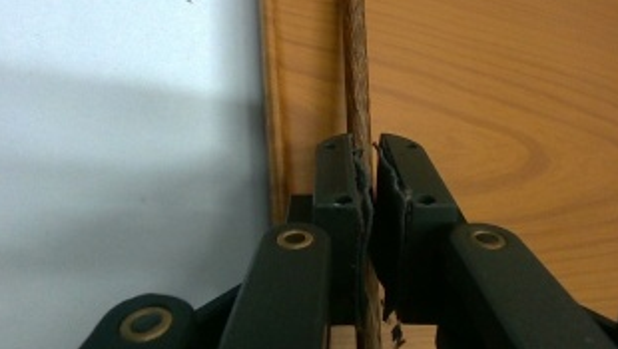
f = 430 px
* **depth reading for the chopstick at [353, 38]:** 12.9 cm
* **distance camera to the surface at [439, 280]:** 7.8 cm
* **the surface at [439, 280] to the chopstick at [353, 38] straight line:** 8.0 cm
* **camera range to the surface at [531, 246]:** 14.7 cm
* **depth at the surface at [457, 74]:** 16.1 cm
